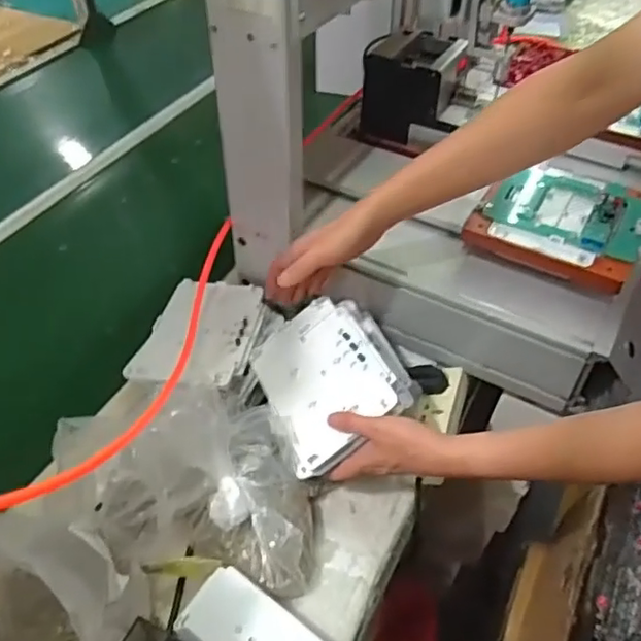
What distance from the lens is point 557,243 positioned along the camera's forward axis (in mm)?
758

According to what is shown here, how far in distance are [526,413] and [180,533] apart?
486mm

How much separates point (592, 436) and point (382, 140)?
1.986ft

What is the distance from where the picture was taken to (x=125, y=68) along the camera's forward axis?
5.114ft

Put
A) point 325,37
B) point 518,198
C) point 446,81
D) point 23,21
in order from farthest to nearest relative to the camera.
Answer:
point 23,21, point 325,37, point 446,81, point 518,198

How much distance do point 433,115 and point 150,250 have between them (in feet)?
1.67

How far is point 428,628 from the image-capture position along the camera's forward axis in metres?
0.97

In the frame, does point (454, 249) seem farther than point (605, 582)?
Yes

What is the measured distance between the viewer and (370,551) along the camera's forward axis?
0.72 m

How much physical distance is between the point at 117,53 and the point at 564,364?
4.481 ft

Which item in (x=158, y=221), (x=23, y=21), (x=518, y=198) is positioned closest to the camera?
(x=518, y=198)

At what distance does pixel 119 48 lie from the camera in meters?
1.60

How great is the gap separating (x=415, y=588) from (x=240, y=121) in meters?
0.75

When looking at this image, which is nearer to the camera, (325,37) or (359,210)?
(359,210)

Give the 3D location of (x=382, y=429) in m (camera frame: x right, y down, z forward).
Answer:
(0.065, 0.114, 0.654)

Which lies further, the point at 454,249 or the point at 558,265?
the point at 454,249

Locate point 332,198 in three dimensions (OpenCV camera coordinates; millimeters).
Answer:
(17, -178, 914)

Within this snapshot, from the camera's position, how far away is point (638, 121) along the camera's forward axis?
3.081 feet

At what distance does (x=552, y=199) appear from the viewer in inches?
32.19

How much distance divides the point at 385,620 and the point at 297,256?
60.2cm

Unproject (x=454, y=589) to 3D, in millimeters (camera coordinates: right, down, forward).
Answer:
(276, 553, 1284)

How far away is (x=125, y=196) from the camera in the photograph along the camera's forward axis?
1.18 metres

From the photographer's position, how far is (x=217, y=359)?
0.80 metres
